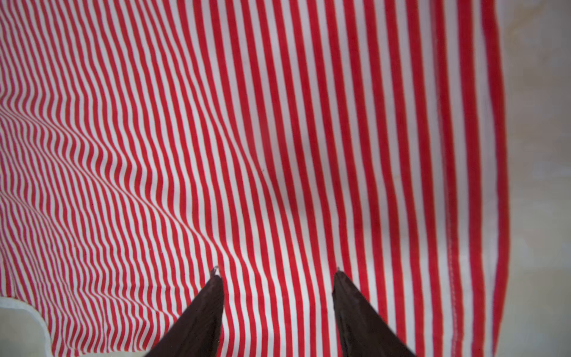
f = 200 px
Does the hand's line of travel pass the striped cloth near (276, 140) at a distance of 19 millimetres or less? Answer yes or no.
No
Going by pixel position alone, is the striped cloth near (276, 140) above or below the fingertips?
Above
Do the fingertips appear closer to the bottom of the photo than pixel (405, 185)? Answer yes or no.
Yes
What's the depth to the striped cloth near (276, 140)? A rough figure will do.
125 millimetres
